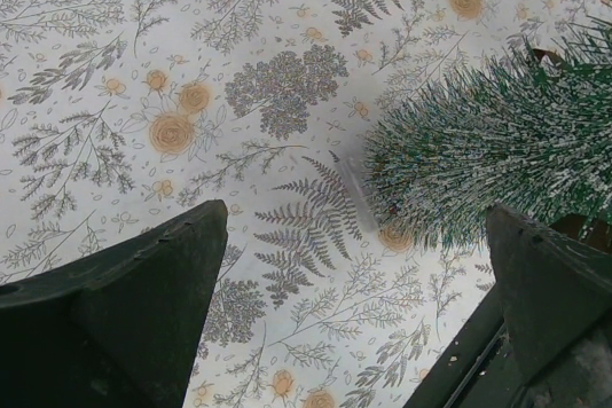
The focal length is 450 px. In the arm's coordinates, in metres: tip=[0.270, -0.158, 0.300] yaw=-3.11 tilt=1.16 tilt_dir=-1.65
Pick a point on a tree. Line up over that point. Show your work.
Tree: pixel (605, 135)
Where the gripper would land: (283, 257)
Offset right in the image ≈ 0.099 m
Offset up in the image ≈ 0.033 m
Image right, in the arm's axes = (cos(yaw), sin(yaw)) = (cos(-3.11), sin(-3.11)) = (-1.000, -0.032)
Image up, in the arm's axes = (-sin(yaw), cos(yaw)) = (0.032, -1.000)
Move = offset right × image right + offset up × image up = 0.099 × (-1.000, -0.032) + 0.033 × (0.032, -1.000) = (-0.098, -0.036) m
Target = tip + move = (0.270, -0.158) + (-0.098, -0.036) = (0.172, -0.194) m
Length of the move = √((-0.098)² + (-0.036)²) = 0.104 m
Lined up before the move (within 0.02 m)? 0.104 ≥ 0.02, so no
